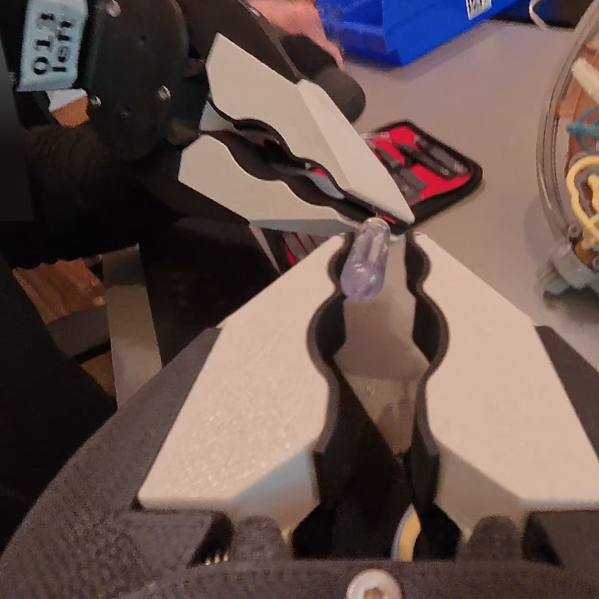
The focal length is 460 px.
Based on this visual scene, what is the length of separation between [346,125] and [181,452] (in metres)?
0.13

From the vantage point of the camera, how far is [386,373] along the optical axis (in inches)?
10.85

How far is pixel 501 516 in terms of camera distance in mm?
58

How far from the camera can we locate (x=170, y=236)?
46.3 cm

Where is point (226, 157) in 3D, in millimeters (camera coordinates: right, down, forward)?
(-28, -59, 193)

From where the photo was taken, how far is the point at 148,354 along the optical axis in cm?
39.2

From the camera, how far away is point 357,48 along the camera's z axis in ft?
2.15

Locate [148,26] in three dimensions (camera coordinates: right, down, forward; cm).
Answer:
(-5.8, -11.1, 19.5)

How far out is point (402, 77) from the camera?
1.860 feet

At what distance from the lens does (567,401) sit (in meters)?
0.07

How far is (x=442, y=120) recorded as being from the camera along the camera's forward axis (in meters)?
0.46

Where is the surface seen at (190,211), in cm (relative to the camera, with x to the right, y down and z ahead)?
(-4.5, -4.0, 21.1)

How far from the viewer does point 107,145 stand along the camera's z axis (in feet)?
0.74
